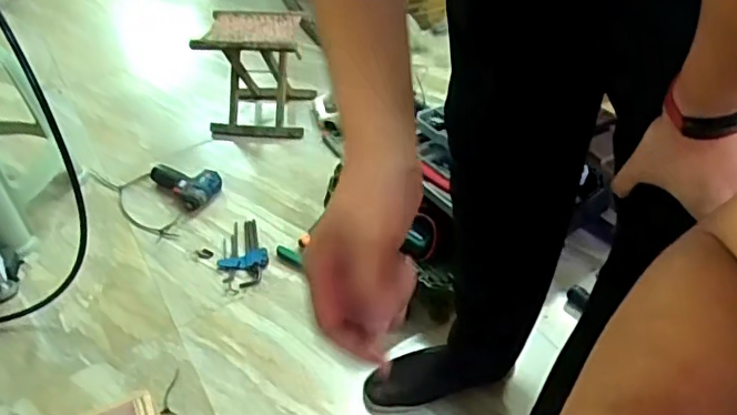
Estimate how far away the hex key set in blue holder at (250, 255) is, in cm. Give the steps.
Endpoints: (245, 220), (245, 287)
Physical size: about 15.0 cm
Size in pixels = 287 - 220 = 67 px
Focal length: about 630 px
Distance = focal length * physical size / size in pixels = 630 * 15.0 / 67 = 141.0 cm
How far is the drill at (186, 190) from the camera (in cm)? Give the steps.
Endpoints: (150, 177), (222, 185)
Physical size: about 18.2 cm
Size in pixels = sqrt((222 - 150)^2 + (185 - 177)^2) = 72 px
Distance = focal length * physical size / size in pixels = 630 * 18.2 / 72 = 159.2 cm
